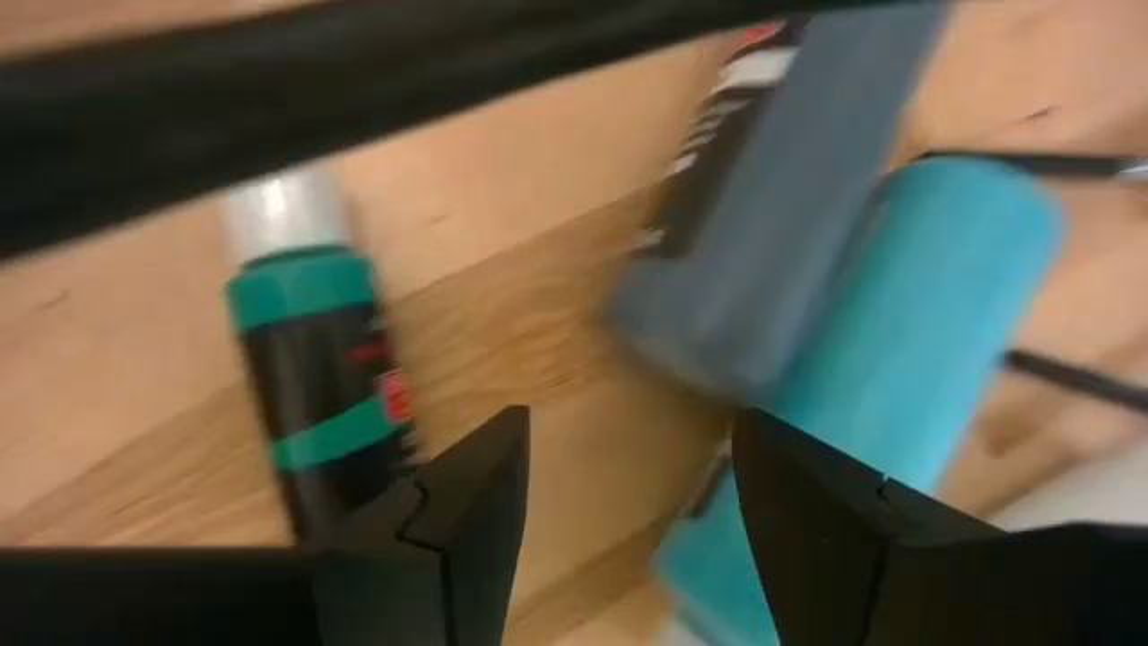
Operator: Looking at the picture, what's the actual width of the white cap seen at (x=284, y=207), in cm? Just the number.
Robot: 1.7
